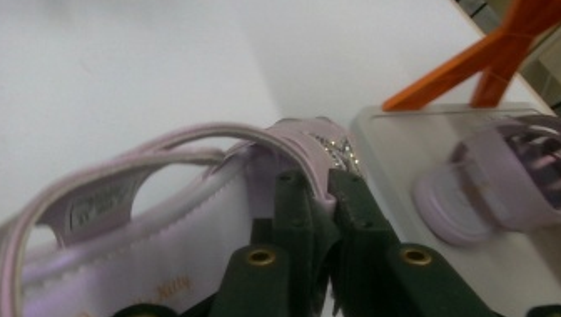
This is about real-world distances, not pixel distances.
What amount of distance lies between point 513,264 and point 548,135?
0.280ft

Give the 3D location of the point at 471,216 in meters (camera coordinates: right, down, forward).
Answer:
(0.116, 0.035, 0.218)

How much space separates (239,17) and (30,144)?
7.20 inches

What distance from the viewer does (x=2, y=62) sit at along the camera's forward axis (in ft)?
0.64

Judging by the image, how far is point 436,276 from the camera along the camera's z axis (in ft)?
0.21

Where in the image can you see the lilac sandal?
(136, 224)

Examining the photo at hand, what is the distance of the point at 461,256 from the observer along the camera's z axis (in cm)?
22.0

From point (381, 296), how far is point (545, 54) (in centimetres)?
182.6

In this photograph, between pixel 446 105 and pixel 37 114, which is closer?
pixel 37 114

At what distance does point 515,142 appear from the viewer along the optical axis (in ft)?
0.67

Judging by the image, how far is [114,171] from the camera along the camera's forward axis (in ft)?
0.45

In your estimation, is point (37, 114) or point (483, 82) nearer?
point (37, 114)

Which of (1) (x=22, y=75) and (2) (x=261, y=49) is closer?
(1) (x=22, y=75)

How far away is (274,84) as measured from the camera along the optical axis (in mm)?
265

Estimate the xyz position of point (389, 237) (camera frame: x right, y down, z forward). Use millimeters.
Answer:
(24, 17, 79)

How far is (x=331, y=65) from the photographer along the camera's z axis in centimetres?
30.2

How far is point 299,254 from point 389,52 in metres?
0.31

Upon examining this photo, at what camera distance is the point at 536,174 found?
0.20 meters
